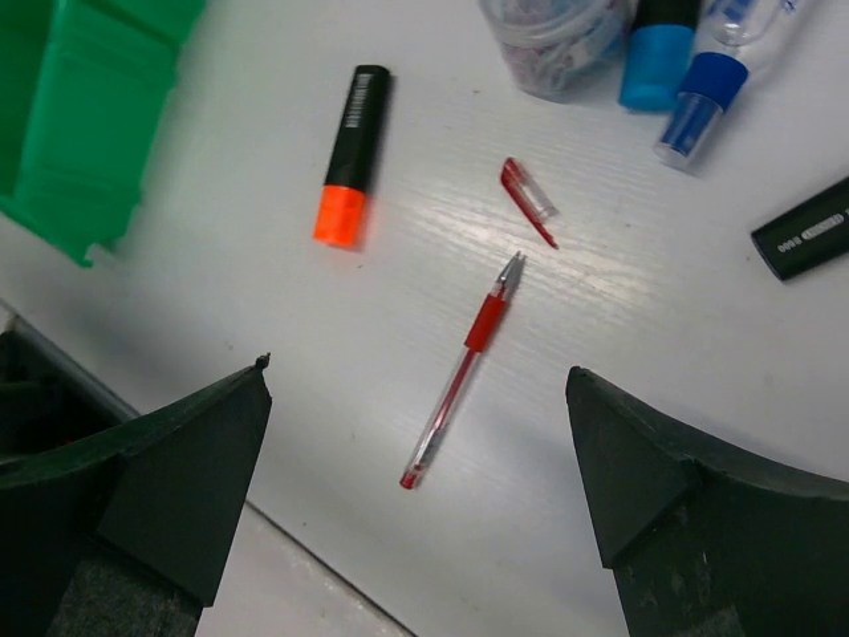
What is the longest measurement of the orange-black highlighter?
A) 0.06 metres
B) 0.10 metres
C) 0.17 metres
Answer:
B)
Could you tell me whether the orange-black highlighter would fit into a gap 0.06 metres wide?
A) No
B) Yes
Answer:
B)
